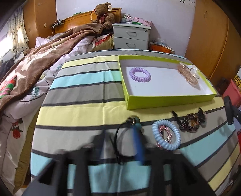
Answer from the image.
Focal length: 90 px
Query: Checking: how far is point 63,41 from my camera right now?
Result: Around 700mm.
Query: Depth of point 101,182 from the viewer?
Result: Depth: 89mm.
Query: Is the camera closer to point 150,153 than to point 58,140?
Result: yes
Query: Taking point 94,175 as the closer one, how much farther is point 55,122?
Result: It's 45mm farther away.
Query: Give the depth of point 110,146 relative to the camera.
Result: Depth: 122mm.
